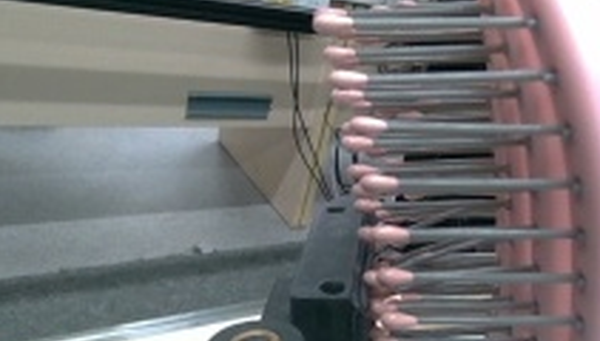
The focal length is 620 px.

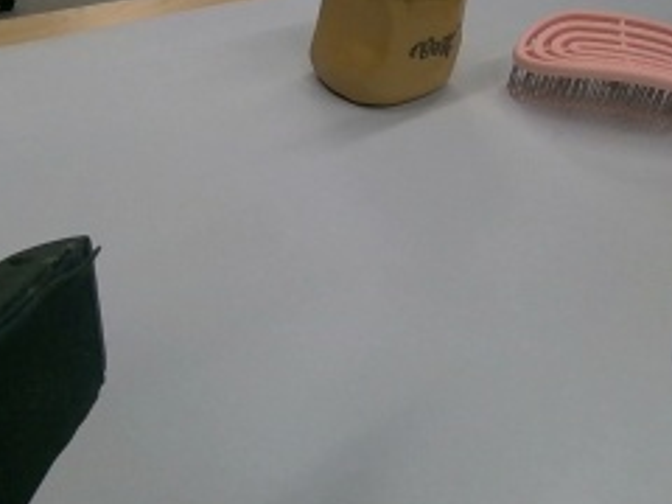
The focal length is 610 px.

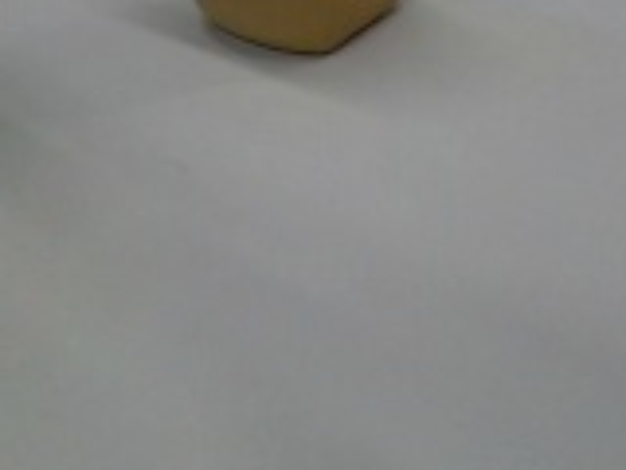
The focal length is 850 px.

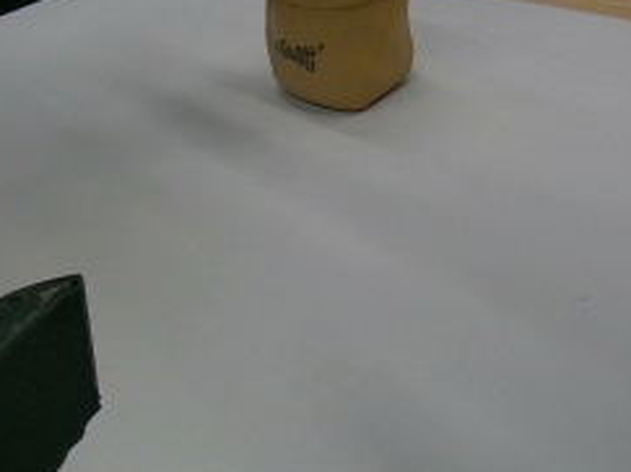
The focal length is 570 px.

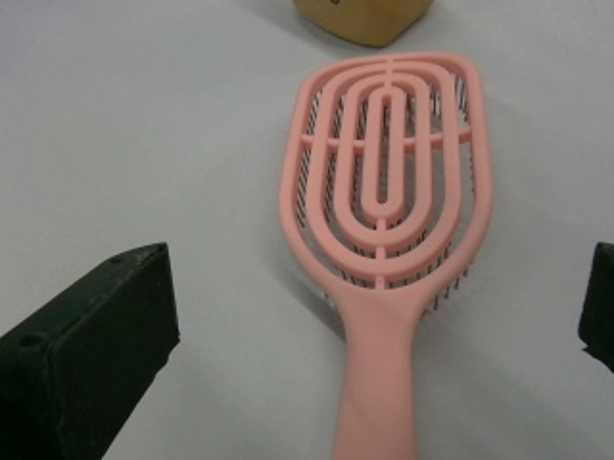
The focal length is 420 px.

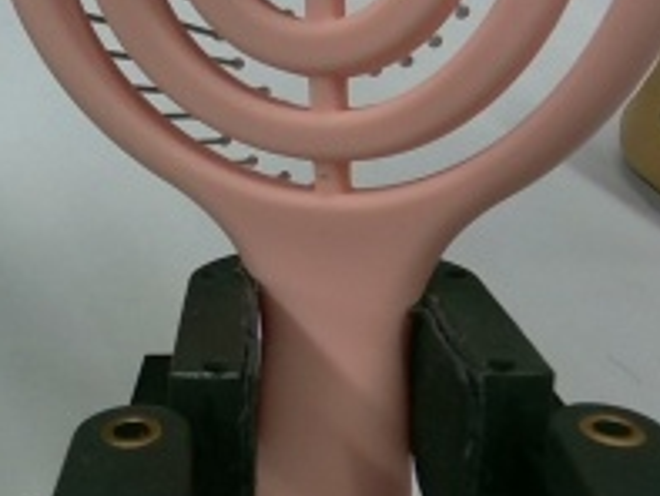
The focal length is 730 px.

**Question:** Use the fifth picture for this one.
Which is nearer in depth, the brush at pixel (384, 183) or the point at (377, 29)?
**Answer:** The brush at pixel (384, 183)

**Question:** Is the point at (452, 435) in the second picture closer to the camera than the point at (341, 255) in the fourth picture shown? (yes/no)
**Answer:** Yes

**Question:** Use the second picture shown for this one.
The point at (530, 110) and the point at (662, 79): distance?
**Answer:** 6.9 cm

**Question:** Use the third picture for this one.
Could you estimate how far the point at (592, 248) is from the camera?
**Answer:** 22.4 cm

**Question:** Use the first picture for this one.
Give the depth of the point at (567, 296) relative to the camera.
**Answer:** 7.2 cm

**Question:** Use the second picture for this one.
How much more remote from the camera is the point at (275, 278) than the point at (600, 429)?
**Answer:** 3.6 cm

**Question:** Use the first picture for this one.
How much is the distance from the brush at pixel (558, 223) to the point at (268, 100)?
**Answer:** 152.8 cm

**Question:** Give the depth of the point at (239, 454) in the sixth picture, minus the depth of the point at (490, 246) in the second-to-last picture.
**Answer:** -8.8 cm

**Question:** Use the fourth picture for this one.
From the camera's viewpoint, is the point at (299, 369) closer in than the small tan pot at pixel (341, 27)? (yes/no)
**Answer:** Yes

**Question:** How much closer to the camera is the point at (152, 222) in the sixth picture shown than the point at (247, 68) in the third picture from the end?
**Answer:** 10.9 cm

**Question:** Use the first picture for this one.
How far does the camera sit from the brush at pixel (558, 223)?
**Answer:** 7.2 cm

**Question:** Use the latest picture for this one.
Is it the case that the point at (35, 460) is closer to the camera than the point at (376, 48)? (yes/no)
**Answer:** No

